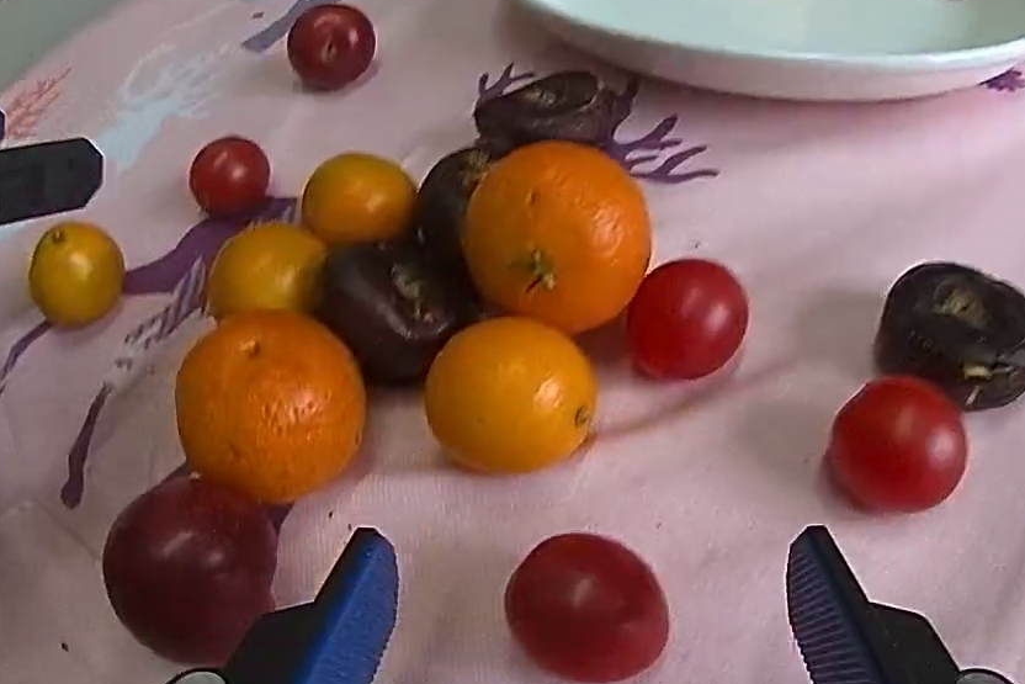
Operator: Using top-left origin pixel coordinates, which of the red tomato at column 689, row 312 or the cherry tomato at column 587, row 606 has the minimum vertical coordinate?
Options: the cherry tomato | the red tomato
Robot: the red tomato
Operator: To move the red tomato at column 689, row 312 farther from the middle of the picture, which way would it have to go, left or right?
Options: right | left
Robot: right
